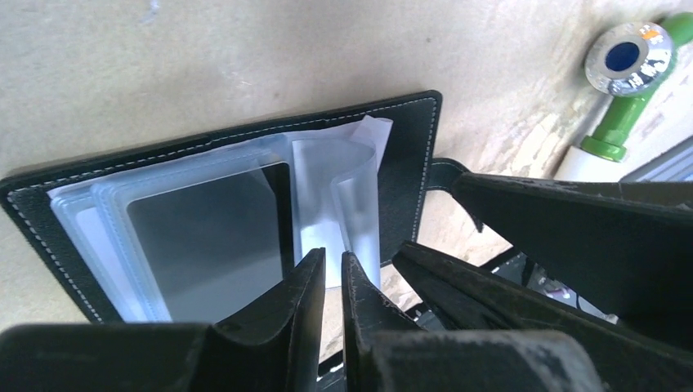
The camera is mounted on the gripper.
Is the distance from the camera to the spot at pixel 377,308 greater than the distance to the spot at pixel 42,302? no
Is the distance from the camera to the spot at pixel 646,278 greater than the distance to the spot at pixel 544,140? no
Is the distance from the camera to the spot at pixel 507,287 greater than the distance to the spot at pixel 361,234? no
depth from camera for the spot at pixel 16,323 It's about 0.124 m away.
